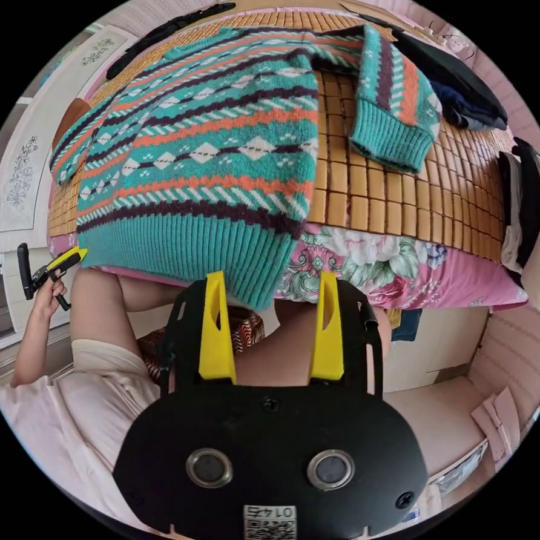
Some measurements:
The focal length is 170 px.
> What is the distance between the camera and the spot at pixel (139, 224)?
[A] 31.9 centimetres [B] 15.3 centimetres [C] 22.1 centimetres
[C]
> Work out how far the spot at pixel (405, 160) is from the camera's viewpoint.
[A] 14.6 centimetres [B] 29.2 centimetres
[A]
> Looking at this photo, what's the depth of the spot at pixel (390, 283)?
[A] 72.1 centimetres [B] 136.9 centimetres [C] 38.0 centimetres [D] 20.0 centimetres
[D]
